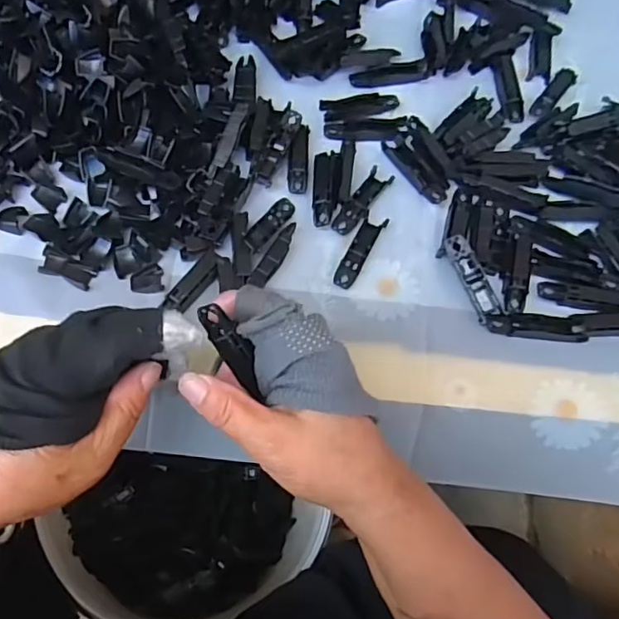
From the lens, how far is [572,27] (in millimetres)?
560

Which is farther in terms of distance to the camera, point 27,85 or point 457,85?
point 457,85

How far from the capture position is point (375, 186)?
444 mm

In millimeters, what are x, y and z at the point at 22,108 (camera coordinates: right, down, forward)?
(-220, -152, 404)

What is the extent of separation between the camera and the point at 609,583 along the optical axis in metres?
0.734

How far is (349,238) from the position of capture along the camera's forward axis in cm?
42.2

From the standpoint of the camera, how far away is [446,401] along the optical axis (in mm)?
387

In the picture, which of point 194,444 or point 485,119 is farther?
point 485,119

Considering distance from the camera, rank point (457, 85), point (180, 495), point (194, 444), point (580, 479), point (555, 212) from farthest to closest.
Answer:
point (180, 495)
point (457, 85)
point (555, 212)
point (580, 479)
point (194, 444)

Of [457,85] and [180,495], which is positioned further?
[180,495]

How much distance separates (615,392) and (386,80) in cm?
29.5

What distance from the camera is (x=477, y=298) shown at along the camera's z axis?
0.416 meters

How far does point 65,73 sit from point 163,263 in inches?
6.82

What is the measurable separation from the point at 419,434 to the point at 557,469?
0.311 feet

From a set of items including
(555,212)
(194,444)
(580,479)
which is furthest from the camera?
(555,212)

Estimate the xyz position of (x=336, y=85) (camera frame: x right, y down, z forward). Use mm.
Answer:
(16, -183, 486)

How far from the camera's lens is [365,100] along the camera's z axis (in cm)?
48.3

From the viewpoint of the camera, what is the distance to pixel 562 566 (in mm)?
814

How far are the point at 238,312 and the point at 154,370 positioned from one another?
54 mm

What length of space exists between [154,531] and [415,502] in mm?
375

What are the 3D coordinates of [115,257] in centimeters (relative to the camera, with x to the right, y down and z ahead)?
(-14.0, -3.6, 38.3)

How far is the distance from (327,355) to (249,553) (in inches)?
16.58

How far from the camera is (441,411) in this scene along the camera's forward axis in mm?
388
